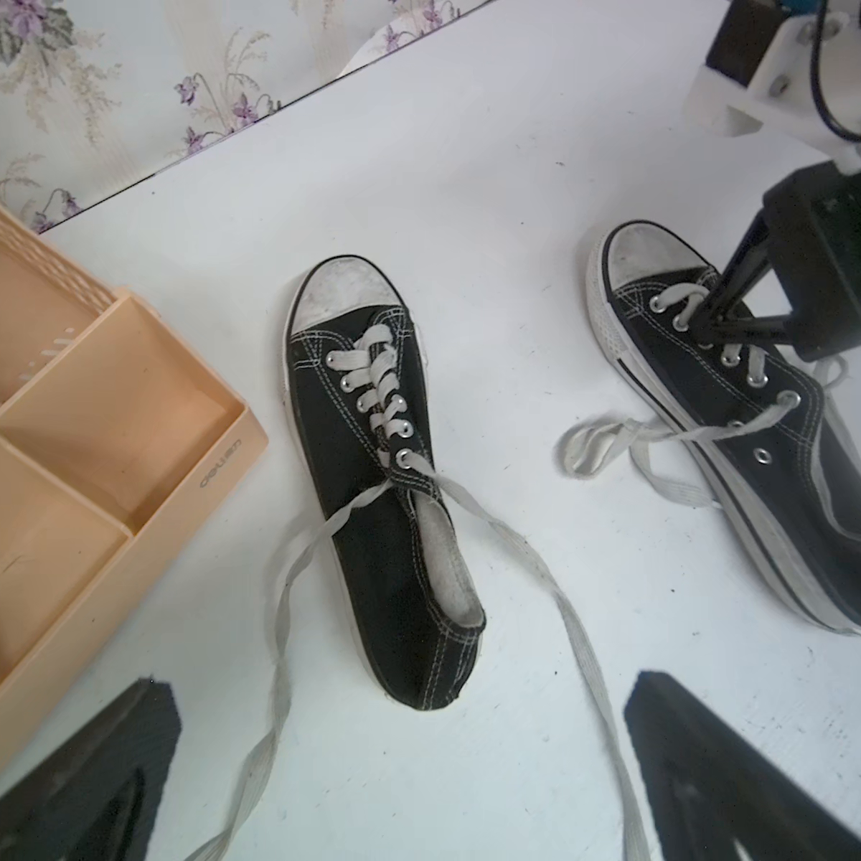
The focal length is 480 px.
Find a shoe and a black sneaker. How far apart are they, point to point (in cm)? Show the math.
Shoe: at (852, 569), depth: about 23.4 cm
Black sneaker: at (354, 369), depth: about 27.7 cm
Difference across the image: about 26.5 cm
Depth difference = 27.7 - 23.4 = 4.3 cm
Distance = sqrt(difference across the image^2 + depth difference^2) = sqrt(26.5^2 + 4.3^2) = 26.8 cm
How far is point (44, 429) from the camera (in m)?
0.226
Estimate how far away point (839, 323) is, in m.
0.179
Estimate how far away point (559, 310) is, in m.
0.336
